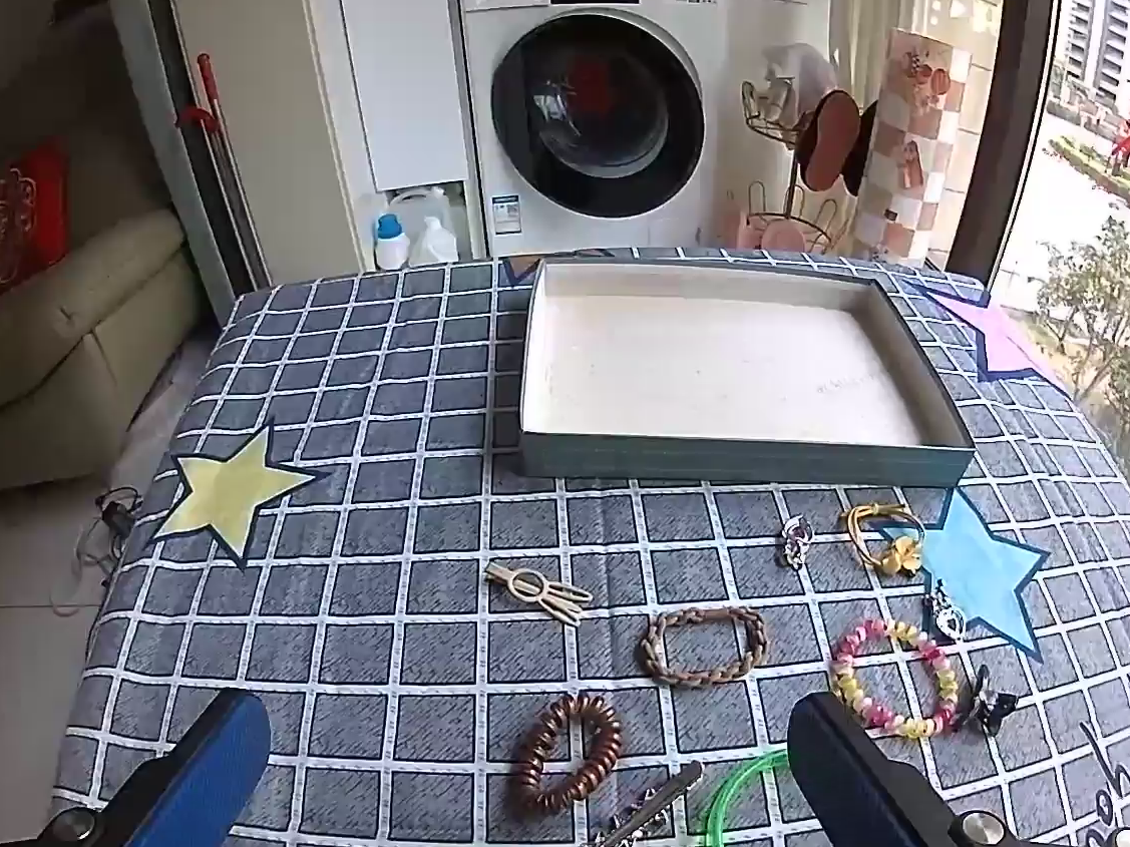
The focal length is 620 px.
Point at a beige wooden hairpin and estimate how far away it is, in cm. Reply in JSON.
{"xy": [566, 601], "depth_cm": 31.1}
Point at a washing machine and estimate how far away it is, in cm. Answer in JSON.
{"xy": [594, 58], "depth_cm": 103.1}
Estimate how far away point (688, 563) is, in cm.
32.1
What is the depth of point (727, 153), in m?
1.30
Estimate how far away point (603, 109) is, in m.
1.13
